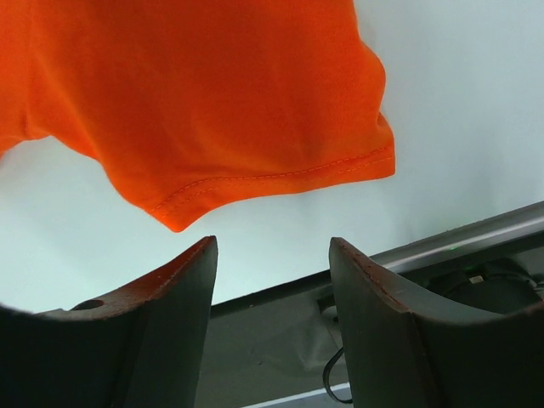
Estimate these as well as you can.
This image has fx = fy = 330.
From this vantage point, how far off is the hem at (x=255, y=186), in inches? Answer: 6.8 inches.
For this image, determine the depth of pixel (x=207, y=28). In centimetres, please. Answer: 12.3 centimetres.
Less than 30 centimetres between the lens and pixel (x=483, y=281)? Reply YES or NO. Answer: YES.
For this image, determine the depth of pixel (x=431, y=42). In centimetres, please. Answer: 14.3 centimetres.
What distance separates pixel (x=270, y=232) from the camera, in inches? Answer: 7.9 inches.
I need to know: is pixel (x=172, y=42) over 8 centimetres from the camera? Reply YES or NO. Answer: YES.
